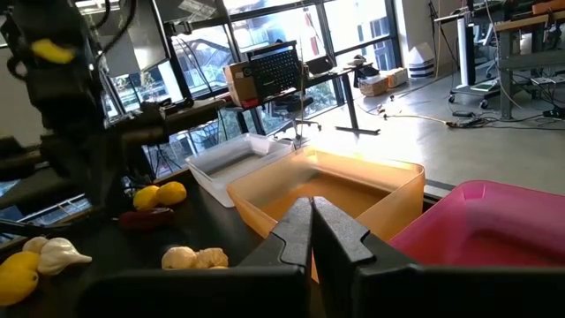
What lateral offset separates the pink basket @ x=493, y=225 from the gripper's fingertips? Measure in cm. Answer in a sentence.
The horizontal offset in the image from the tool tip to the pink basket is 19.9 centimeters right.

How much more must the gripper move forward for its fingers to be level with the pink basket? Measure in cm. Answer in a sentence.
The along-axis distance from the fingertips to the pink basket works out to 15.4 centimeters.

